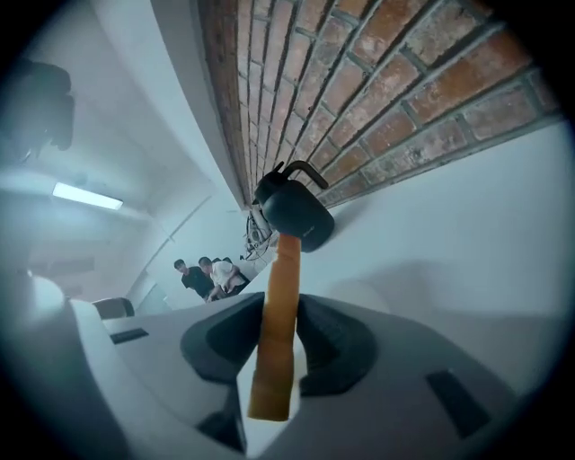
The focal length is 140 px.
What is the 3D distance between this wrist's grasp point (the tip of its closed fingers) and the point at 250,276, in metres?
2.617

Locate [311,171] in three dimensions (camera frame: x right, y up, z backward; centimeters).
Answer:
(6.8, 14.7, -32.5)

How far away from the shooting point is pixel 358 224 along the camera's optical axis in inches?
10.09

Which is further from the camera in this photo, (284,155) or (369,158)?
(284,155)

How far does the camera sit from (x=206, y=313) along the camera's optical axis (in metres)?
0.064

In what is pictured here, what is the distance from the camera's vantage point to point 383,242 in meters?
0.166

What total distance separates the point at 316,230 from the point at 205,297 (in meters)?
2.763

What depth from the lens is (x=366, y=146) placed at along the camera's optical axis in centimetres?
23.5

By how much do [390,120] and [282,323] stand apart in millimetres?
318

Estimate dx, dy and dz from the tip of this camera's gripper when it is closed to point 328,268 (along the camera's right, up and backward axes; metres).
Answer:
(0.085, -0.016, -0.122)

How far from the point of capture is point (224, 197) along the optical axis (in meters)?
2.453

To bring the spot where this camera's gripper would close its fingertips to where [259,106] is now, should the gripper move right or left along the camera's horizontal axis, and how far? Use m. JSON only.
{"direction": "left", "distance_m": 0.074}

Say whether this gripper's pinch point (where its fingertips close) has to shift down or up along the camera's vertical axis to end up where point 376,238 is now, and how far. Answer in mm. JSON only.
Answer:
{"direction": "up", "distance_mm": 39}

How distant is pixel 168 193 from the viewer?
2.209m

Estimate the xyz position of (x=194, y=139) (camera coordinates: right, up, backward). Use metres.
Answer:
(-0.596, 0.594, -0.709)

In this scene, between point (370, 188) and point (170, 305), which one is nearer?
point (370, 188)

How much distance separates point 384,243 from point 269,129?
1.620ft

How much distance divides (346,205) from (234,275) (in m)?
1.828

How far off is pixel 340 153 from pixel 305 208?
0.171 m

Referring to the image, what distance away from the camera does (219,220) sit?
2.425 m

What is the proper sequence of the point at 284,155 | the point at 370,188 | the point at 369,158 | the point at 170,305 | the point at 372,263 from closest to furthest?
the point at 372,263 < the point at 369,158 < the point at 370,188 < the point at 284,155 < the point at 170,305

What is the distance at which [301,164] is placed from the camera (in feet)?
1.065

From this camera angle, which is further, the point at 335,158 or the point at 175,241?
the point at 175,241

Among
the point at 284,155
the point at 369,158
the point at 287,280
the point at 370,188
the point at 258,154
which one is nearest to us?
the point at 287,280

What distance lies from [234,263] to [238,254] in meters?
0.187

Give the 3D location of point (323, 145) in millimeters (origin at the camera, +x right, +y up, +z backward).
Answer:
(105, 220, -320)

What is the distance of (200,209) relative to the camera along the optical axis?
7.723 ft
